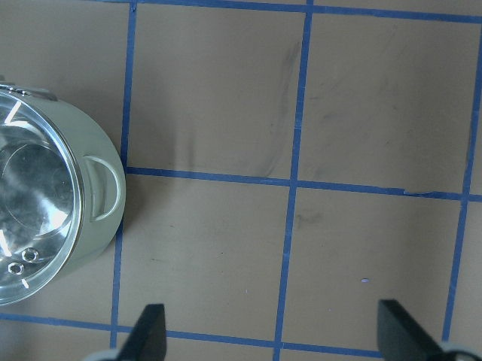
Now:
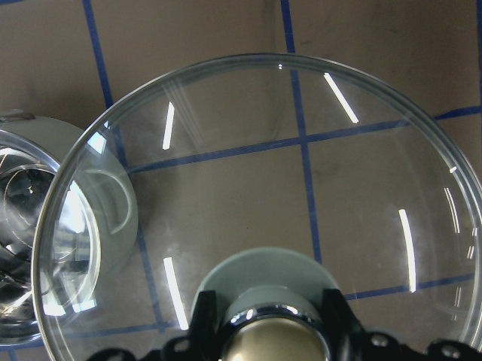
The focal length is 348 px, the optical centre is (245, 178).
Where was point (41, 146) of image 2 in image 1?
[53, 124]
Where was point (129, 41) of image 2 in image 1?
[160, 58]
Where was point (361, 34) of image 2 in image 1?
[365, 103]
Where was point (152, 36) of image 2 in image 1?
[181, 58]
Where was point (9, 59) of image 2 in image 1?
[51, 45]
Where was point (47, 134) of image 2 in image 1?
[62, 116]
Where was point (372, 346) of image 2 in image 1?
on the gripper
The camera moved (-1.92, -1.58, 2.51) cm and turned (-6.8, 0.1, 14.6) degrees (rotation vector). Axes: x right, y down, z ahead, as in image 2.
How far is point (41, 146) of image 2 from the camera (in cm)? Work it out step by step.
In image 1: (53, 124)
Lens distortion: small
With the camera's turn undone = (53, 124) rotated by (6.8, -0.1, -14.6) degrees = (36, 133)
Disparity in y = 133 - 146 = -13 px
Pixels from centre = 133 - 178 = -45 px
Depth = (focal length · move down - pixels from centre · move ahead) / disparity = (348 · (-1.58) - (-45) · 2.51) / (-13) = (-549.84 - (-112.95)) / (-13) = -436.89 / (-13) = 33.6 cm
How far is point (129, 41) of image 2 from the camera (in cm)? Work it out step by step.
In image 1: (160, 58)
Lens distortion: small
With the camera's turn undone = (160, 58) rotated by (6.8, -0.1, -14.6) degrees = (121, 37)
Disparity in x = 121 - 129 = -8 px, too small to triangulate
Depth by eye ≈ 44.1 cm
